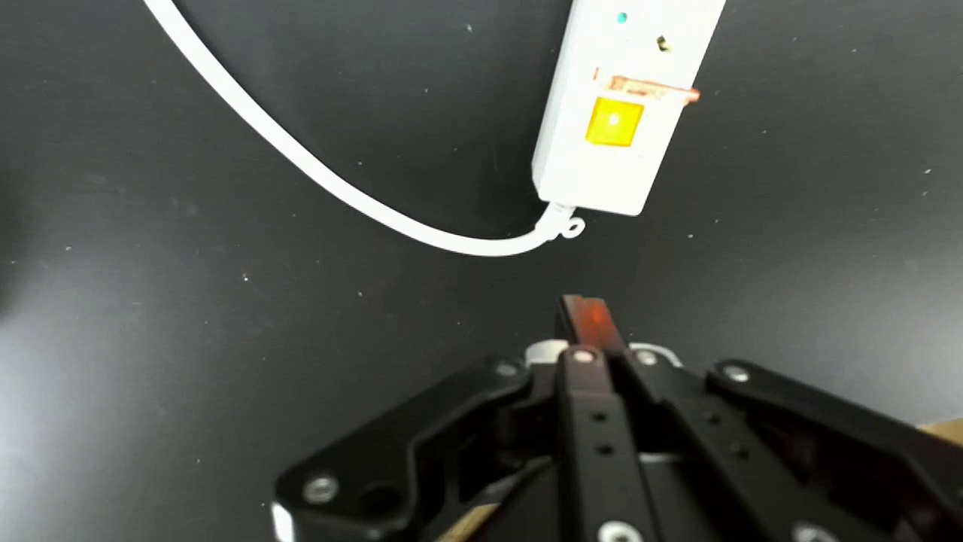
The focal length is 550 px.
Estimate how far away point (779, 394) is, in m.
0.11
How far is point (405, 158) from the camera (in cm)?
27.9
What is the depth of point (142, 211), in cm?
29.3
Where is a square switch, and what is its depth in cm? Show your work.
Position in the image: (615, 121)
Edge pixels: (591, 116), (636, 130)
Span in the image = √((636 - 591)² + (130 - 116)²) = 47 px
Physical span ≈ 2.0 cm
Depth = focal length · physical span / span in the image = 550 · 2.0 / 47 = 23.4 cm
